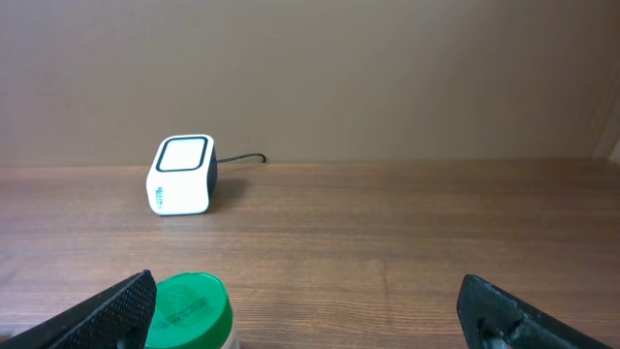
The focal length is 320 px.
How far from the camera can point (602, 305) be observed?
0.993 ft

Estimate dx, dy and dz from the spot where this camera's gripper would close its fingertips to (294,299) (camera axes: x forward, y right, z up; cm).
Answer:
(22.9, -1.2, -9.5)

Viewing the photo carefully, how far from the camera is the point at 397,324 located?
292mm

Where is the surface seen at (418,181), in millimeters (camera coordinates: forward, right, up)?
(544, 194, -15)

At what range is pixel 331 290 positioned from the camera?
1.087ft

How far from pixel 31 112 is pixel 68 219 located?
0.299 metres

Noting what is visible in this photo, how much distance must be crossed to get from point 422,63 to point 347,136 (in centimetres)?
18.4

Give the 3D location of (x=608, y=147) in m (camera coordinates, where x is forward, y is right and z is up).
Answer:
(0.596, 0.577, 0.049)

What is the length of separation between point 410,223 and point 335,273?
0.144 m

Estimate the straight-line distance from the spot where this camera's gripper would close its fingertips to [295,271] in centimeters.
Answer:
27.6

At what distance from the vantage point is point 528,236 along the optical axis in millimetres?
400

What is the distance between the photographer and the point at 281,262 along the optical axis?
37.6 cm

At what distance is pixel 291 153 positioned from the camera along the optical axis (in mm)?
634

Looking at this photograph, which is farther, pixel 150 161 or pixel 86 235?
pixel 150 161

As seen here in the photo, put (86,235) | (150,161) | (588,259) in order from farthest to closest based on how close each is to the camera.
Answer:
(150,161) > (86,235) > (588,259)

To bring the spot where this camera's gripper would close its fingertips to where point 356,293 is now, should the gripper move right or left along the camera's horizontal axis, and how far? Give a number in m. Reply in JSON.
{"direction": "right", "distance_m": 0.051}

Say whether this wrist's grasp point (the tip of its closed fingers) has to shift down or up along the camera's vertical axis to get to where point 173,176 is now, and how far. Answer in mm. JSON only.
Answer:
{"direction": "up", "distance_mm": 30}

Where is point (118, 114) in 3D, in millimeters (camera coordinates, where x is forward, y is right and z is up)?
(613, -370, 115)

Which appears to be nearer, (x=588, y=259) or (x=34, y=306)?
(x=34, y=306)

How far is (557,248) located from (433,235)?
14.3 centimetres

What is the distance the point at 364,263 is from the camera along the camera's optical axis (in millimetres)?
368

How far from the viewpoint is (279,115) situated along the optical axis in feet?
1.963

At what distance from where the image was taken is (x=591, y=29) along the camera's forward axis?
507mm

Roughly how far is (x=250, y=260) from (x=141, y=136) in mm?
408

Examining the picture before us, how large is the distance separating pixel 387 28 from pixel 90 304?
0.555 meters

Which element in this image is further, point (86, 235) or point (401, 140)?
point (401, 140)

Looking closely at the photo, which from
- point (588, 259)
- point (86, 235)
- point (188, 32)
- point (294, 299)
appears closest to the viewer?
point (294, 299)
